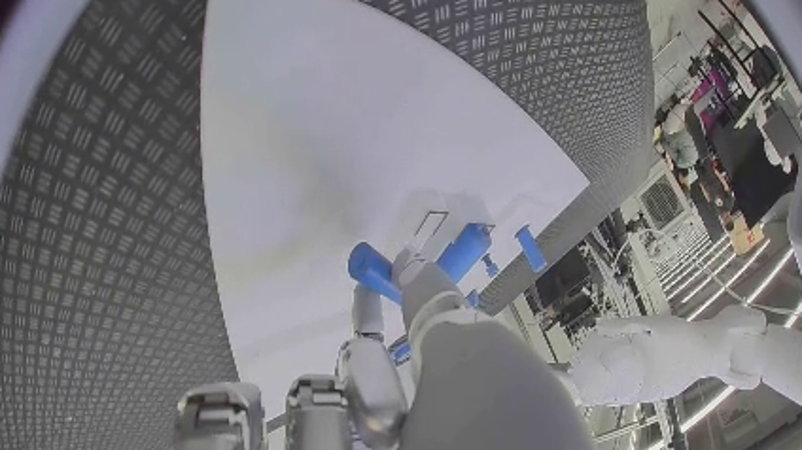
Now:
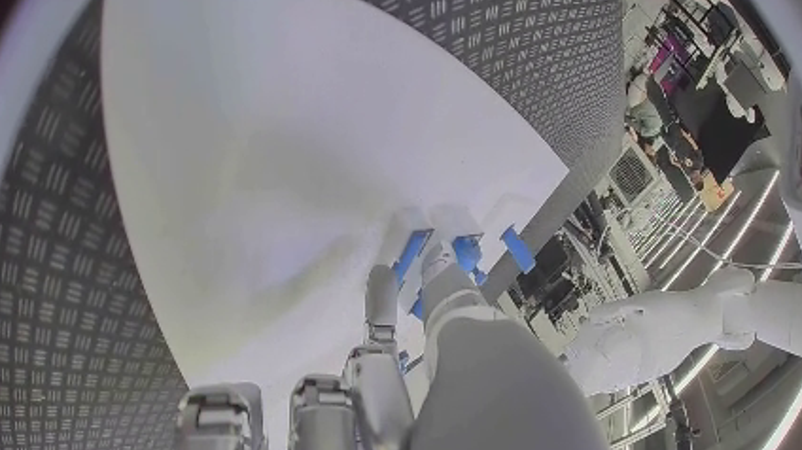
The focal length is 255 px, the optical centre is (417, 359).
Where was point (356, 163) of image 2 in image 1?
[380, 147]
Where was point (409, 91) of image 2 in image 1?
[428, 92]
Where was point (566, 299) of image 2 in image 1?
[584, 315]
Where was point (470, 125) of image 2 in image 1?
[484, 126]
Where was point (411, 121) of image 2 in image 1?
[429, 118]
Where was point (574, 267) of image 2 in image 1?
[595, 284]
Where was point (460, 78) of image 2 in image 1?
[475, 85]
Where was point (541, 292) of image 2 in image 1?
[560, 303]
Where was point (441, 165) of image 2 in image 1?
[456, 158]
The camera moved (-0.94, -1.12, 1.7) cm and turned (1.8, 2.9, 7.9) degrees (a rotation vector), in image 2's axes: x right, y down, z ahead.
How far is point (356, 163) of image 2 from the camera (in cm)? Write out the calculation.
In image 1: (380, 147)
Lens distortion: too large to triangulate
Estimated depth ≈ 8.8 cm
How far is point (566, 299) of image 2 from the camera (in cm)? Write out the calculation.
In image 1: (584, 315)
Lens distortion: too large to triangulate
Estimated depth ≈ 165.8 cm
